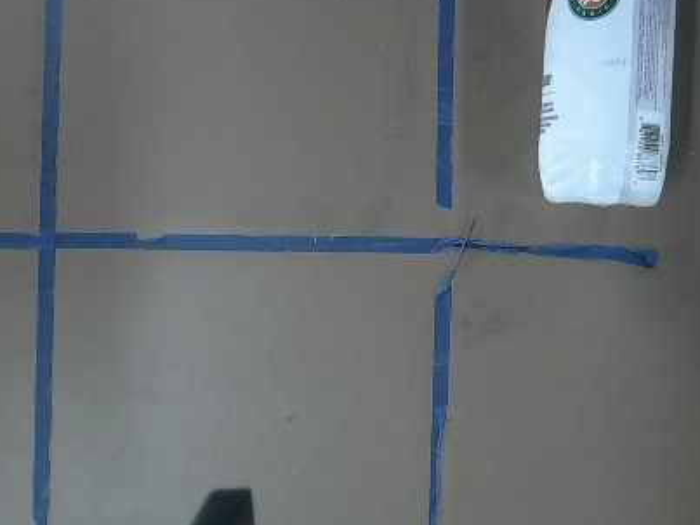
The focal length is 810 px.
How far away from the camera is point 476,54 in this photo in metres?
0.494

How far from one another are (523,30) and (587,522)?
1.026 ft

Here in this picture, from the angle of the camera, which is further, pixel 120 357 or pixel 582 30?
pixel 120 357

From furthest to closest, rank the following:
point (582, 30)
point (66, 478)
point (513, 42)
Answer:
1. point (66, 478)
2. point (513, 42)
3. point (582, 30)

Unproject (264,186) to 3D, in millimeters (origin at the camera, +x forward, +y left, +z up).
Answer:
(506, 52, 47)

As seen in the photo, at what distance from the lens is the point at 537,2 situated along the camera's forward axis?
0.490 metres

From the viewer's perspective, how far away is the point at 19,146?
0.514 m

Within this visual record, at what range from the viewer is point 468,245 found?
0.502 meters

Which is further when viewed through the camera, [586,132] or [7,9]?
[7,9]

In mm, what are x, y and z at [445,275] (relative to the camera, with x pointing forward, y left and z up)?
(503, -60, -8)

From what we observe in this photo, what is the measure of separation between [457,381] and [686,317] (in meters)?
0.151

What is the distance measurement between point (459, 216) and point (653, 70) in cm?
14.7

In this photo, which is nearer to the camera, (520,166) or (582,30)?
(582,30)

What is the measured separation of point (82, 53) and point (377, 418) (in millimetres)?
290

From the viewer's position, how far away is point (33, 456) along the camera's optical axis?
52.5 cm

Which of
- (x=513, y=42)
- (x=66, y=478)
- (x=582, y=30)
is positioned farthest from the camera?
(x=66, y=478)

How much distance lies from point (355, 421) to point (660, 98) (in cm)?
26.6

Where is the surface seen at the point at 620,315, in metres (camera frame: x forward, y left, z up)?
(0.498, -0.171, -0.034)

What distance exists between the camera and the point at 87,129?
511mm

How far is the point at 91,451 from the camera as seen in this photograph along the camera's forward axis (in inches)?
20.58

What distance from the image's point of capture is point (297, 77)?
0.501 m

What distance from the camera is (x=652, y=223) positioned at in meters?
0.494
